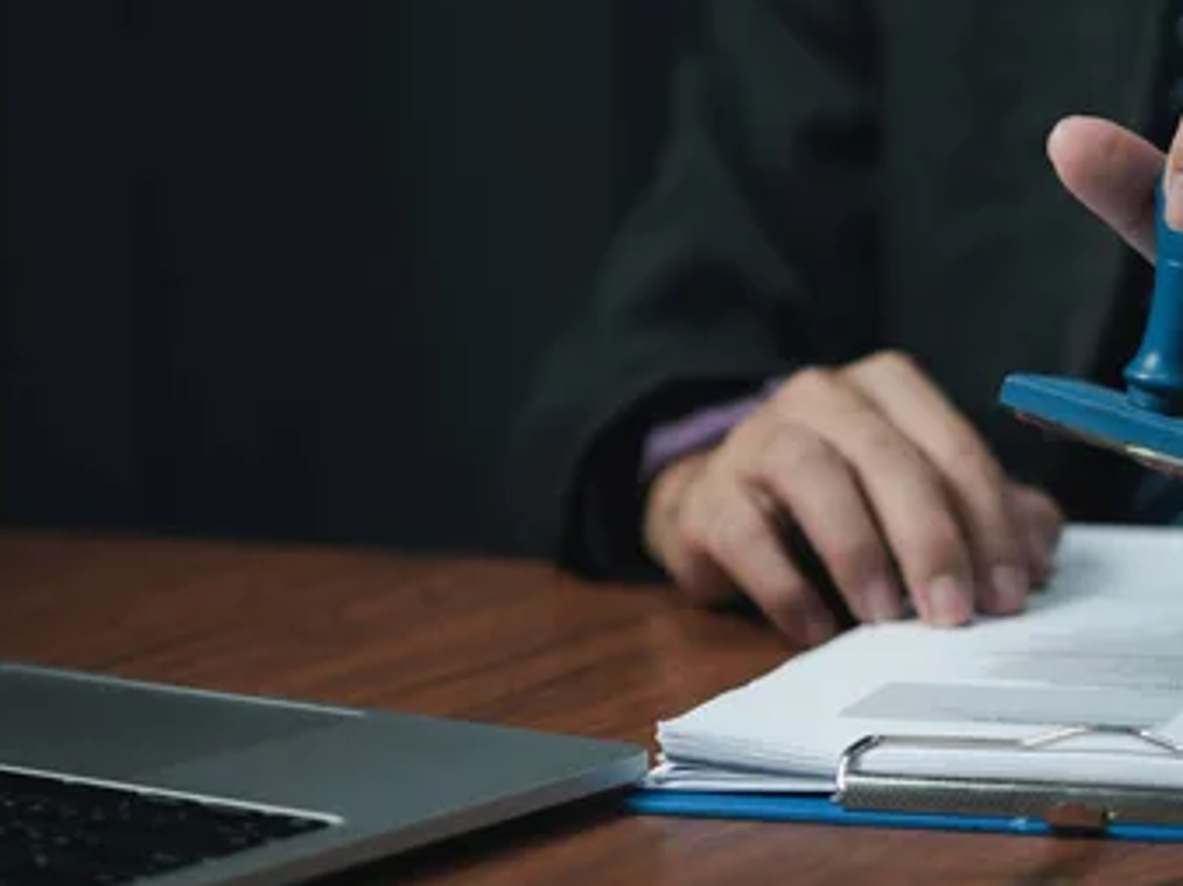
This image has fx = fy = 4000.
**what is distance of the metal clip on clipboard at (1093, 796) to the camera
Round it.**
85 centimetres.

**What's the range from the camera to the clipboard at (1076, 803)? Round it.**
84 centimetres.

**Can you see whether the shirt cuff or the blue rubber stamp is farther from the camera?**
The shirt cuff.

